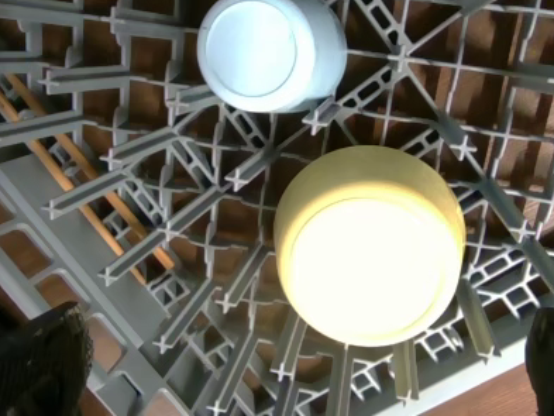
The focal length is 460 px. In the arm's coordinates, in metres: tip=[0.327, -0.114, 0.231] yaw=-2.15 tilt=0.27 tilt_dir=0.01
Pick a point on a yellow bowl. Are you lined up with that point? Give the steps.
Yellow bowl: at (371, 233)
Where the gripper would land: (352, 163)
Error right in the picture ≈ 0.013 m
Error up in the picture ≈ -0.032 m
Picture right, in the arm's axes = (cos(yaw), sin(yaw)) = (cos(-2.15), sin(-2.15)) = (-0.547, -0.837)
Picture up, in the arm's axes = (-sin(yaw), cos(yaw)) = (0.837, -0.547)
Move = error right · picture right + error up · picture up = 0.013 · (-0.547, -0.837) + (-0.032) · (0.837, -0.547) = (-0.034, 0.007) m
Target = tip + move = (0.327, -0.114) + (-0.034, 0.007) = (0.293, -0.107) m
Distance to move = √((-0.034)² + 0.007²) = 0.035 m
Lined up (within 0.02 m)? 0.035 ≥ 0.02, so no
